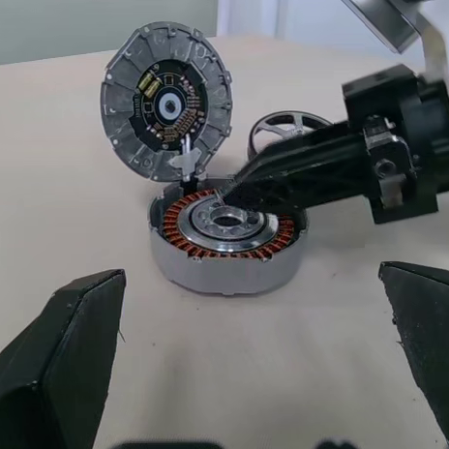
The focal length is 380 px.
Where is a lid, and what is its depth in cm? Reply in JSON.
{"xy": [165, 92], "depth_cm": 19.2}
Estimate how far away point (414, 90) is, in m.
0.14
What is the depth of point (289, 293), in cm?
19.5
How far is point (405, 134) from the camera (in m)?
0.14
